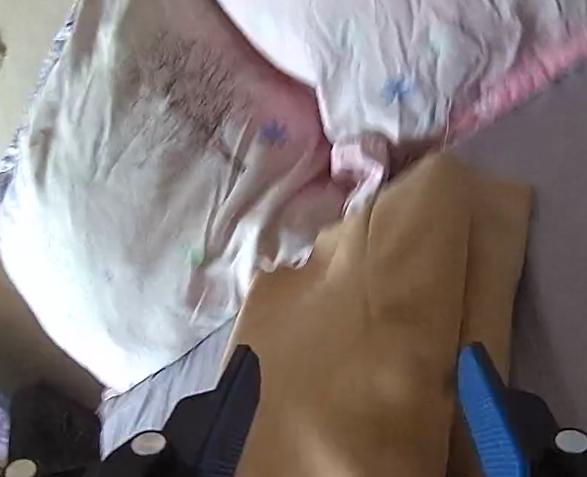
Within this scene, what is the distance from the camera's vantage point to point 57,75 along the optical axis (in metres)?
0.386

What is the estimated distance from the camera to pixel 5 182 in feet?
1.790

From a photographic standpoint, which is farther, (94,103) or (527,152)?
(94,103)

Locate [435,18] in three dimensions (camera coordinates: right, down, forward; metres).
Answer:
(0.085, -0.138, 0.253)

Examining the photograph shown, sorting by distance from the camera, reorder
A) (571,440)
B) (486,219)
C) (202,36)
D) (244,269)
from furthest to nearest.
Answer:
(244,269)
(202,36)
(486,219)
(571,440)

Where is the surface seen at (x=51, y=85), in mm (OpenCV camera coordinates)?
(-245, -149, 393)

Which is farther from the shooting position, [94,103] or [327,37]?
[94,103]

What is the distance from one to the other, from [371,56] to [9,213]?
509 millimetres

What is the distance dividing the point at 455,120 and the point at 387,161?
6.3 centimetres

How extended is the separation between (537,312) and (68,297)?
1.669 ft

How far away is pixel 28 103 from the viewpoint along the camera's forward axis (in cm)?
54.0

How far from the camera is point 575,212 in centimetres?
21.0

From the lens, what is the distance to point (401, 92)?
11.98 inches

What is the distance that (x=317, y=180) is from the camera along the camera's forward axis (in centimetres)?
40.0

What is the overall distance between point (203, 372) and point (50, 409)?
20.6 centimetres

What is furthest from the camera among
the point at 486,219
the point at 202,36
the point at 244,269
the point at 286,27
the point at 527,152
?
the point at 244,269

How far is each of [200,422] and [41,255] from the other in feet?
1.672

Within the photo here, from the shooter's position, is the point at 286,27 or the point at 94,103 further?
the point at 94,103

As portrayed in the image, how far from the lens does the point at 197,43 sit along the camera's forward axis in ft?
1.176

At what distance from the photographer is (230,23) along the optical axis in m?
0.361

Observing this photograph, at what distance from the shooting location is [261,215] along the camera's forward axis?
0.396 meters

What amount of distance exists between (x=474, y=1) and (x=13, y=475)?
304 mm

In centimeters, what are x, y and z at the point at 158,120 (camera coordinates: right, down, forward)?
(-11.8, -10.1, 37.5)
